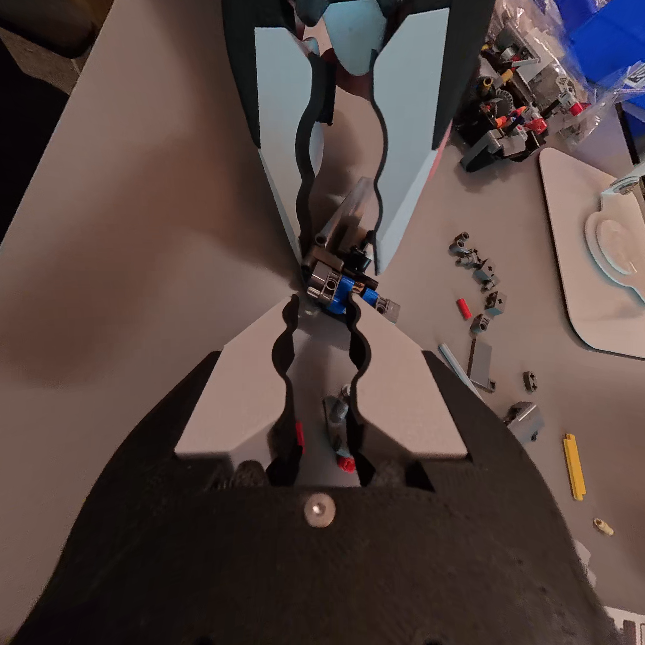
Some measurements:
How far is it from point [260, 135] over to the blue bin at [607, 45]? 520mm
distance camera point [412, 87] 104mm
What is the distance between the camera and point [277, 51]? 109mm
